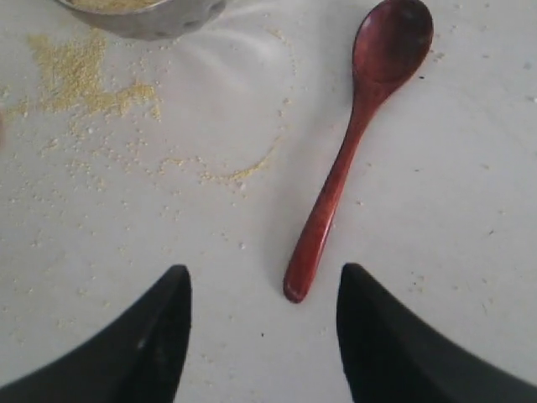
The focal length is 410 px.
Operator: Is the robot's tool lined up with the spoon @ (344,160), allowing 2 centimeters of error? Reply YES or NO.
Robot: NO
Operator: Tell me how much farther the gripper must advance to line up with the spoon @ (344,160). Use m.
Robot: Around 0.12 meters
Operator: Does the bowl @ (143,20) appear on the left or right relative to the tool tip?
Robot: Left
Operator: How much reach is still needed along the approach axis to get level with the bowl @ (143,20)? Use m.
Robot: Around 0.13 meters
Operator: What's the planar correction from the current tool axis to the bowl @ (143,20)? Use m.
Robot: Left: 0.06 meters; up: 0.08 meters
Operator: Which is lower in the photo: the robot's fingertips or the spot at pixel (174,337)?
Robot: The spot at pixel (174,337)
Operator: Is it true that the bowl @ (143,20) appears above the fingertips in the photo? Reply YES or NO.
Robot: YES
